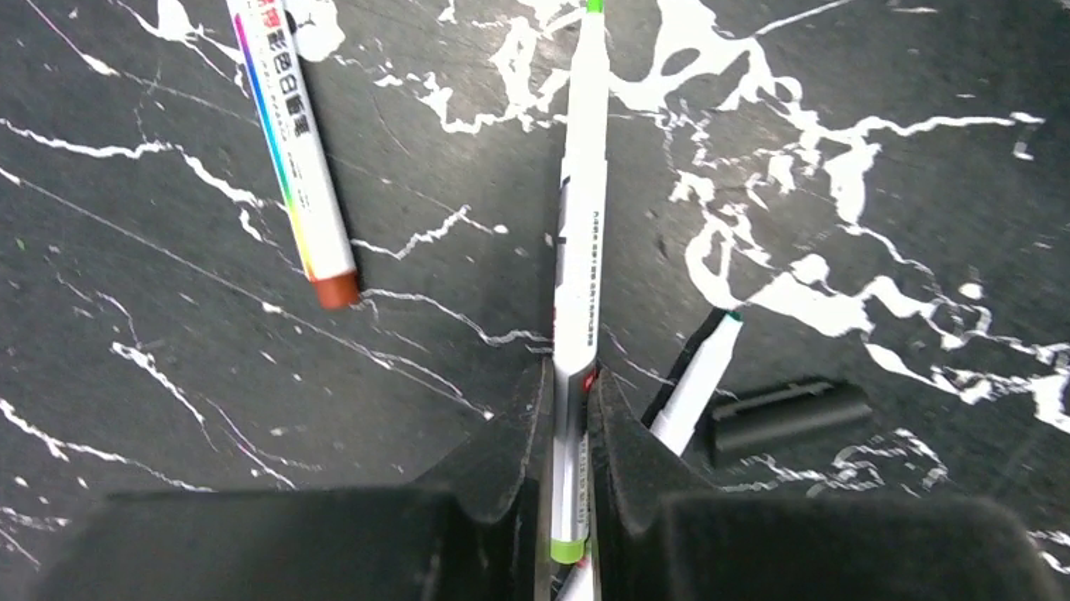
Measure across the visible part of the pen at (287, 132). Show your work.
Real size ≈ 1.0 cm
Endpoints: (267, 138), (314, 125)
Size in the image = √((314 − 267)² + (138 − 125)²) = 49 px
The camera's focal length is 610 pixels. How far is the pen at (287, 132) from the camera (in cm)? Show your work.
Depth = focal length × real size ÷ size in the image = 610 × 1.0 ÷ 49 = 12.4 cm
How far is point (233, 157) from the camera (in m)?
0.138
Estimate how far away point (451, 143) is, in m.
0.140
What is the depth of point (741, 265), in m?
0.150
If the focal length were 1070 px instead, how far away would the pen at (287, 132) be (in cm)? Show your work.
Depth = focal length × real size ÷ size in the image = 1070 × 1.0 ÷ 49 = 21.8 cm
